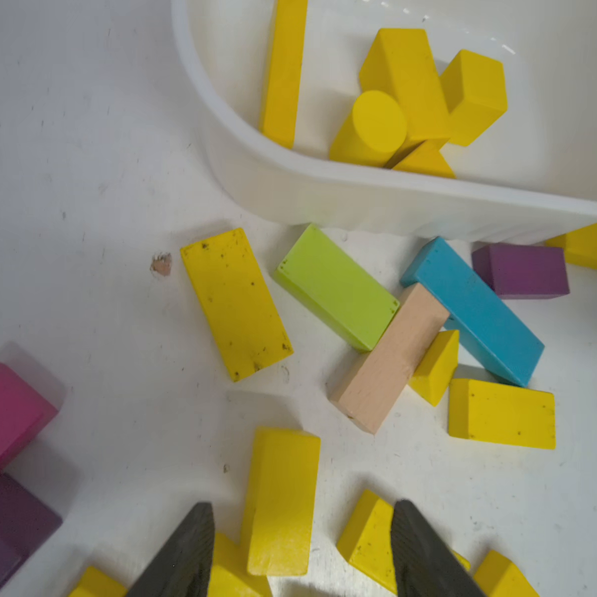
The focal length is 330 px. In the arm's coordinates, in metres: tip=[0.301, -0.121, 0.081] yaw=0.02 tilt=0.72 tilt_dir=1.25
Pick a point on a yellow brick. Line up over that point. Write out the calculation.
Yellow brick: pixel (281, 495)
Going straight down, the gripper lands at: (244, 459)
Error right in the picture: about 0.015 m
Error up in the picture: about -0.013 m
Picture right, in the arm's axes = (cos(yaw), sin(yaw)) = (cos(0.02), sin(0.02)) = (1.000, 0.020)
Picture up, in the arm's axes = (-sin(yaw), cos(yaw)) = (-0.020, 1.000)
Move = error right * picture right + error up * picture up = 0.015 * (1.000, 0.020) + (-0.013) * (-0.020, 1.000) = (0.015, -0.013) m
New position = tip + move = (0.301, -0.121) + (0.015, -0.013) = (0.316, -0.134) m
Distance to move = sqrt(0.015^2 + (-0.013)^2) = 0.01985 m
Lined up already (within 0.02 m)? 0.01985 < 0.02, so yes
